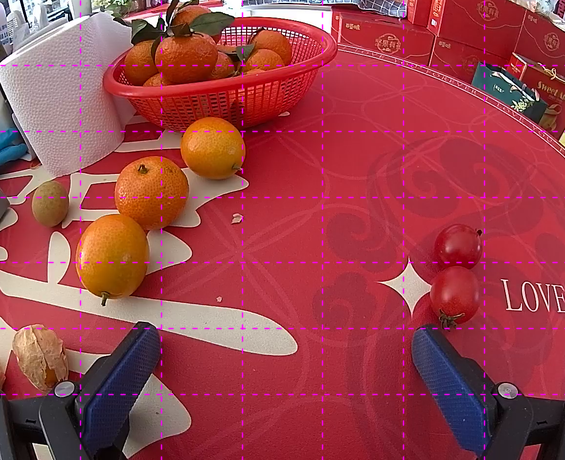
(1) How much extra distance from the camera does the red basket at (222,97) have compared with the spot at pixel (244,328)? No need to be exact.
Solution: approximately 4 centimeters
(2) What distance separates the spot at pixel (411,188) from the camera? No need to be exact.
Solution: approximately 17 centimeters
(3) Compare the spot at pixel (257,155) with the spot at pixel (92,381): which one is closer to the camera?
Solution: the spot at pixel (92,381)
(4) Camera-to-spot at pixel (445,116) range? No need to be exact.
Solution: approximately 22 centimeters
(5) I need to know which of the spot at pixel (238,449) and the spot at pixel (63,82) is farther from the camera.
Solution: the spot at pixel (63,82)
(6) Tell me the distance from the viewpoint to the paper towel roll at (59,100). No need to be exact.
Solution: approximately 14 centimeters
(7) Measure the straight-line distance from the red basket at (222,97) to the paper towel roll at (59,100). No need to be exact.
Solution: approximately 11 centimeters
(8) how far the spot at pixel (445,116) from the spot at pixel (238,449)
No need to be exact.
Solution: approximately 27 centimeters
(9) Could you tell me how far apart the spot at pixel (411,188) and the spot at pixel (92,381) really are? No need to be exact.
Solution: approximately 18 centimeters
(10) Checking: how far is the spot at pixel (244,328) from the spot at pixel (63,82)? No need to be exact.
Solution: approximately 18 centimeters
